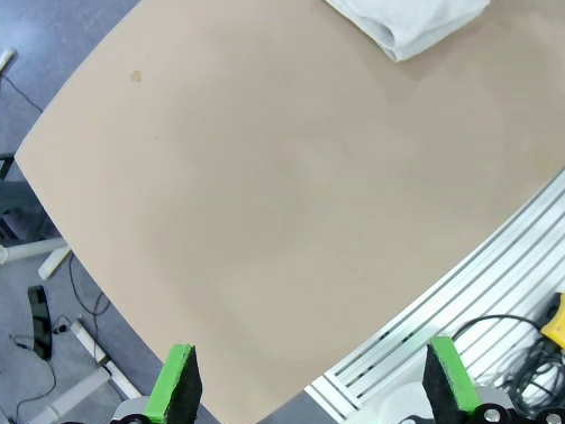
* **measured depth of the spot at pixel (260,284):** 0.537 metres.
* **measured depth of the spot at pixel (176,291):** 0.557 metres.
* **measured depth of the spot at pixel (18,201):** 1.314 metres.
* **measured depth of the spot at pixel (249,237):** 0.537 metres.
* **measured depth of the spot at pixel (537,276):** 0.601 metres.
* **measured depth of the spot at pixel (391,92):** 0.499 metres.
